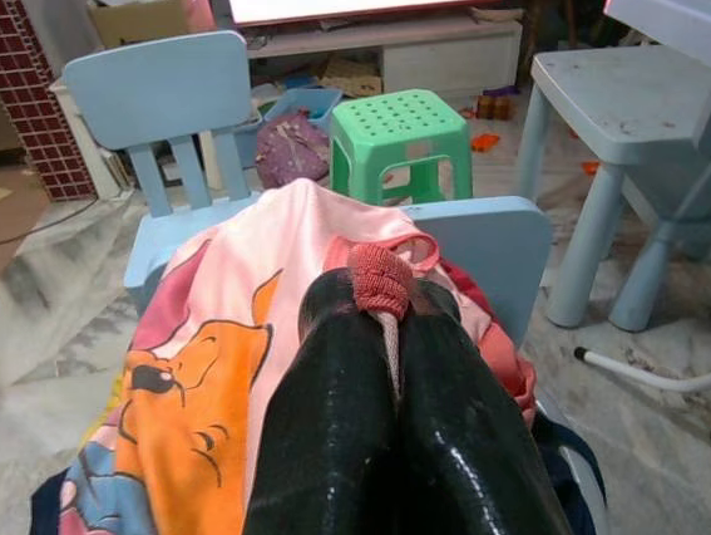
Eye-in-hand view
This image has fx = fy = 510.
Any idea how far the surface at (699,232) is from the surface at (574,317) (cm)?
29

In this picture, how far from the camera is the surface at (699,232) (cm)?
101

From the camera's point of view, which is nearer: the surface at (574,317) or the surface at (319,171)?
surface at (574,317)

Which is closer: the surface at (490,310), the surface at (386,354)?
surface at (386,354)

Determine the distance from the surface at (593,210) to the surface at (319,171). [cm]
89

